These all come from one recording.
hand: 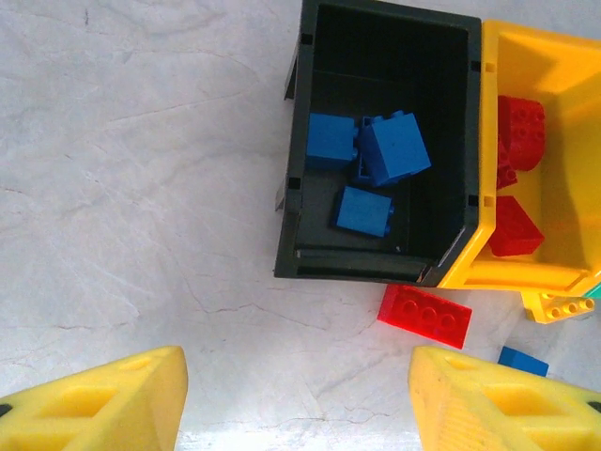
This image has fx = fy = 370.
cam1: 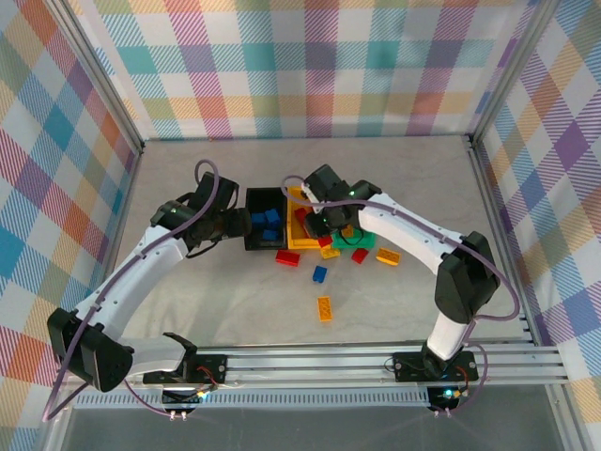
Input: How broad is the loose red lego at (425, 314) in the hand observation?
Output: 3.2 centimetres
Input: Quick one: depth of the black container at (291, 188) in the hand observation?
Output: 21.2 centimetres
